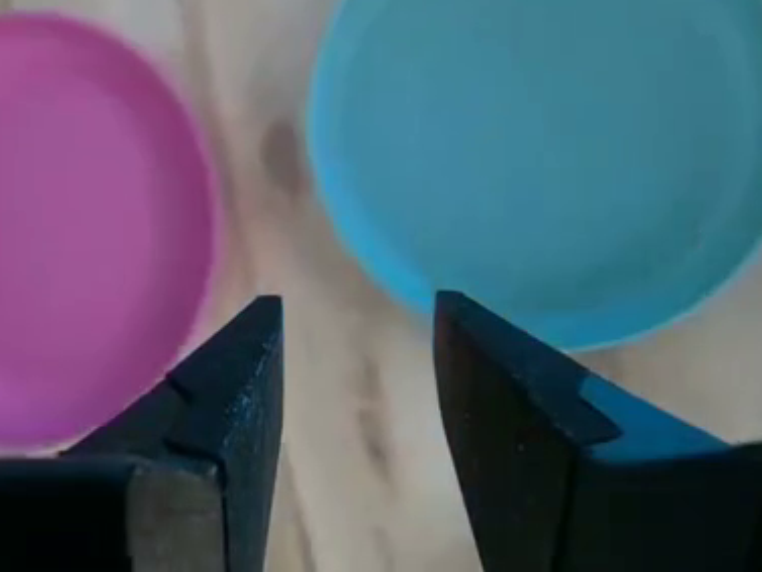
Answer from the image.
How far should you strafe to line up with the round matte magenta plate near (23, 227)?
left: 5.7 in
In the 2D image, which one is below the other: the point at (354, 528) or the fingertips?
the point at (354, 528)
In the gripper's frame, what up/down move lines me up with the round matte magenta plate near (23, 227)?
down: 2.5 in
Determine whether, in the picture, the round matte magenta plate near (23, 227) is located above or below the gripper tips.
above
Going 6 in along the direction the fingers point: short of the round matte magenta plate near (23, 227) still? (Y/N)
Y
